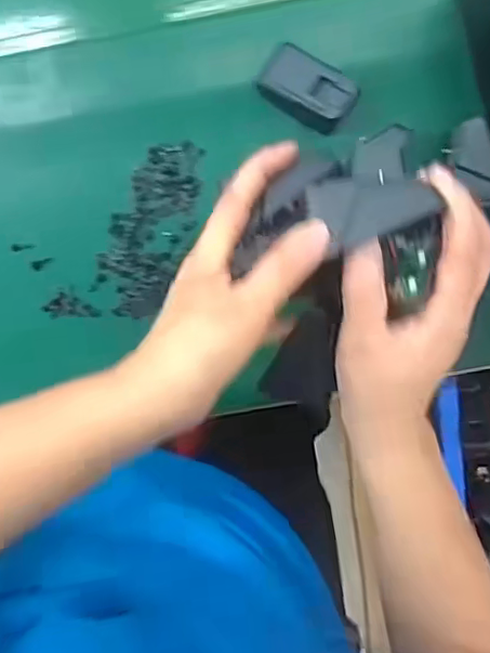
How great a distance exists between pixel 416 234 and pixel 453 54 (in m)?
0.204

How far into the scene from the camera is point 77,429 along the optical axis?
0.278 m

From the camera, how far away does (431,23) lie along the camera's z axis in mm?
425

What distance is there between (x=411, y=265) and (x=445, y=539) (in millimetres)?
140

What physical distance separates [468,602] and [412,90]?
33.8 cm

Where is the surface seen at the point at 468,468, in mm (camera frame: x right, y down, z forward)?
(236, 145, 688)

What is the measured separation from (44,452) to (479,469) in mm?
551

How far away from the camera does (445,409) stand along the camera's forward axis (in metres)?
0.684

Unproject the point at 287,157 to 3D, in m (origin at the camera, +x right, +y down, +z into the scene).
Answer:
(0.022, -0.089, 0.310)

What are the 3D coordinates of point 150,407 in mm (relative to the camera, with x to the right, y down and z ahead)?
(-43, 36, 281)

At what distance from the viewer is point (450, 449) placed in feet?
2.249

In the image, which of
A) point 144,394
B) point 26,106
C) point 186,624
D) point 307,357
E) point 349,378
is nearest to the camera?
point 186,624

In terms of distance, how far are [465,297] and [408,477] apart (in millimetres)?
98

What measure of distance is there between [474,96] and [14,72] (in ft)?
1.127

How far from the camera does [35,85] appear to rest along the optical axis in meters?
0.419

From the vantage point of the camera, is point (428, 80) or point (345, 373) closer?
point (345, 373)

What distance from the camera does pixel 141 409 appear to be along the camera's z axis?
11.04 inches

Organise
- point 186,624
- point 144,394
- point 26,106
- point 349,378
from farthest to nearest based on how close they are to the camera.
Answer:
point 26,106 → point 349,378 → point 144,394 → point 186,624

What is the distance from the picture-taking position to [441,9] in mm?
418

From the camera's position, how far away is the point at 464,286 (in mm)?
298

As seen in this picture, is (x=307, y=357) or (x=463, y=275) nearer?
(x=463, y=275)

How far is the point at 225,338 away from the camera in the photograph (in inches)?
10.87

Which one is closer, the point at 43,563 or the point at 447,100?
the point at 43,563
